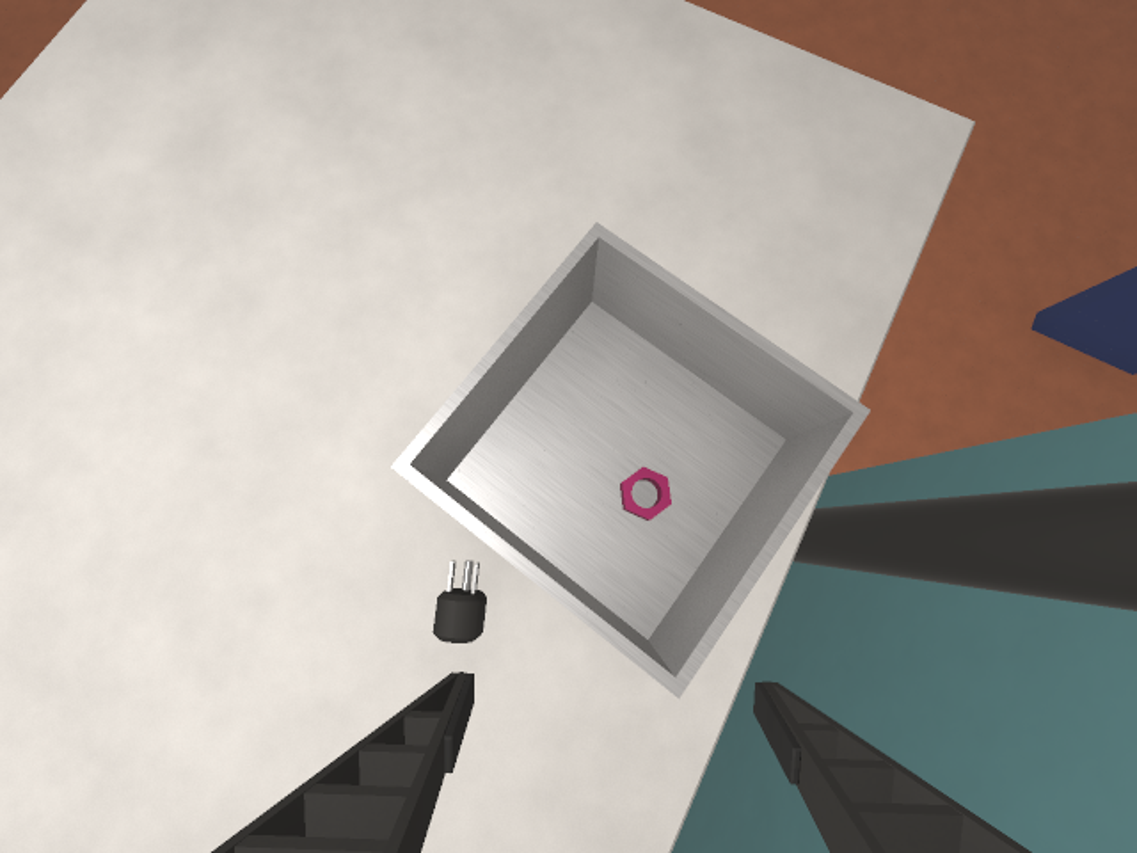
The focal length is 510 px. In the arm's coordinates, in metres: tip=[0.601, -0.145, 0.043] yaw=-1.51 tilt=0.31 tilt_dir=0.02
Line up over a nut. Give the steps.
Nut: at (656, 484)
Going straight down, the gripper lands at: (592, 617)
Error right in the picture ≈ 0.038 m
Error up in the picture ≈ 0.062 m
Picture right, in the arm's axes = (cos(yaw), sin(yaw)) = (cos(-1.51), sin(-1.51)) = (0.061, -0.998)
Picture up, in the arm's axes = (-sin(yaw), cos(yaw)) = (0.998, 0.061)
Move = error right × picture right + error up × picture up = 0.038 × (0.061, -0.998) + 0.062 × (0.998, 0.061) = (0.064, -0.034) m
Target = tip + move = (0.601, -0.145) + (0.064, -0.034) = (0.665, -0.179) m
Length of the move = √(0.064² + (-0.034)²) = 0.072 m
Lined up already (within 0.02 m)? 0.072 ≥ 0.02, so no
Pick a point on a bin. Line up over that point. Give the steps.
Bin: at (615, 413)
Going straight down, the gripper lands at: (592, 617)
Error right in the picture ≈ 0.015 m
Error up in the picture ≈ 0.105 m
Picture right, in the arm's axes = (cos(yaw), sin(yaw)) = (cos(-1.51), sin(-1.51)) = (0.061, -0.998)
Picture up, in the arm's axes = (-sin(yaw), cos(yaw)) = (0.998, 0.061)
Move = error right × picture right + error up × picture up = 0.015 × (0.061, -0.998) + 0.105 × (0.998, 0.061) = (0.106, -0.009) m
Target = tip + move = (0.601, -0.145) + (0.106, -0.009) = (0.707, -0.154) m
Length of the move = √(0.106² + (-0.009)²) = 0.106 m
Lined up already (within 0.02 m)? 0.106 ≥ 0.02, so no
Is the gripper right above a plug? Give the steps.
Plug: at (461, 608)
Going straight down, the gripper lands at: (592, 617)
Error right in the picture ≈ -0.063 m
Error up in the picture ≈ -0.004 m
Picture right, in the arm's axes = (cos(yaw), sin(yaw)) = (cos(-1.51), sin(-1.51)) = (0.061, -0.998)
Picture up, in the arm's axes = (-sin(yaw), cos(yaw)) = (0.998, 0.061)
Move = error right × picture right + error up × picture up = -0.063 × (0.061, -0.998) + (-0.004) × (0.998, 0.061) = (-0.008, 0.063) m
Target = tip + move = (0.601, -0.145) + (-0.008, 0.063) = (0.593, -0.082) m
Length of the move = √((-0.008)² + 0.063²) = 0.064 m
Lined up (within 0.02 m)? 0.064 ≥ 0.02, so no
